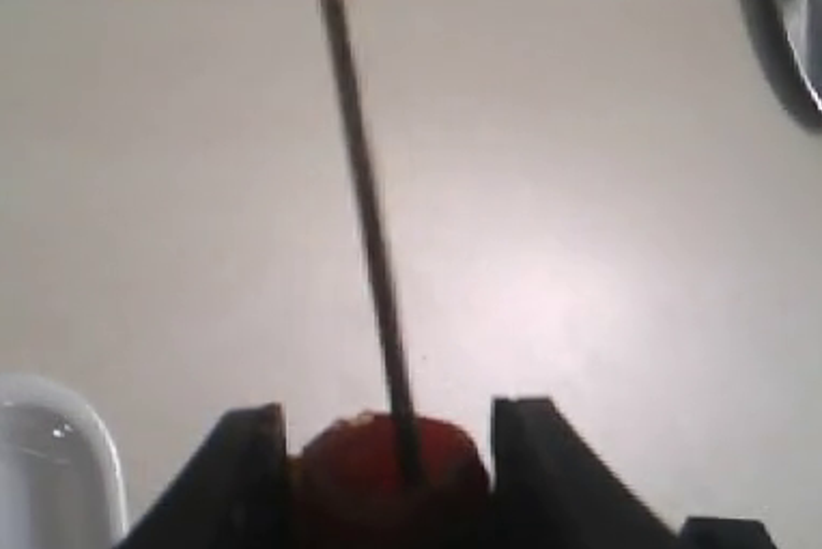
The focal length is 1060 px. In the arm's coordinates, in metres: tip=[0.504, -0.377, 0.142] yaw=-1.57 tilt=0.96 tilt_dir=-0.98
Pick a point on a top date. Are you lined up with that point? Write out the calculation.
Top date: at (397, 541)
Where the gripper would land if lowered straight down: (385, 481)
Gap right in the image ≈ -0.008 m
Gap up in the image ≈ -0.004 m
Image right, in the arm's axes = (cos(yaw), sin(yaw)) = (cos(-1.57), sin(-1.57)) = (0.001, -1.000)
Image up, in the arm's axes = (-sin(yaw), cos(yaw)) = (1.000, 0.001)
Move = gap right × image right + gap up × image up = -0.008 × (0.001, -1.000) + (-0.004) × (1.000, 0.001) = (-0.004, 0.008) m
New position = tip + move = (0.504, -0.377) + (-0.004, 0.008) = (0.500, -0.369) m
Distance to move = √((-0.004)² + 0.008²) = 0.009 m
Lined up (within 0.02 m)? 0.009 < 0.02, so yes
